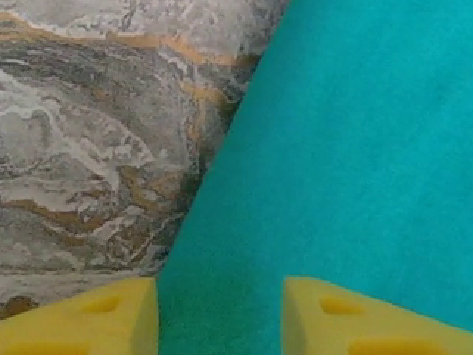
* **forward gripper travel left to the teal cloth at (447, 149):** 26 mm
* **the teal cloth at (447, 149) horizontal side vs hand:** Right
